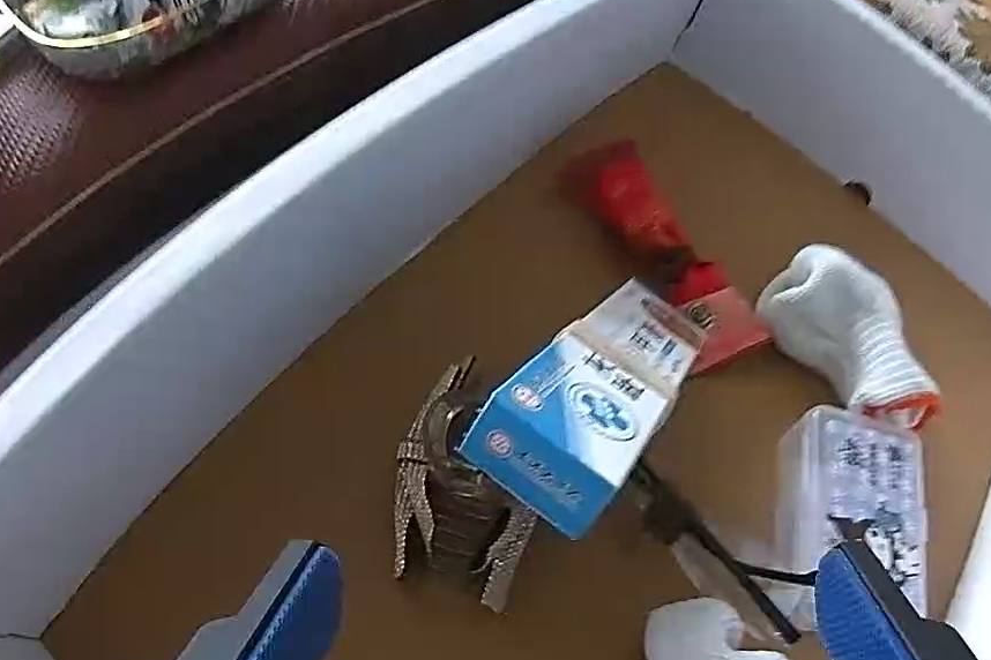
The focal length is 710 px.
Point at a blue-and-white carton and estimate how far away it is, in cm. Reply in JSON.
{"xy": [567, 414], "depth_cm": 19.3}
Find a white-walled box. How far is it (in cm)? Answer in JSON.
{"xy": [382, 114], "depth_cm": 21.3}
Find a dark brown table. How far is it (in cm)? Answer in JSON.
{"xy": [150, 136], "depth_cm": 40.6}
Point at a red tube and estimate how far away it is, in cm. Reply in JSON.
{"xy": [642, 218], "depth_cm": 31.8}
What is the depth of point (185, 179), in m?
0.448
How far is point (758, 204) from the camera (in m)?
0.376
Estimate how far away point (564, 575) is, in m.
0.259
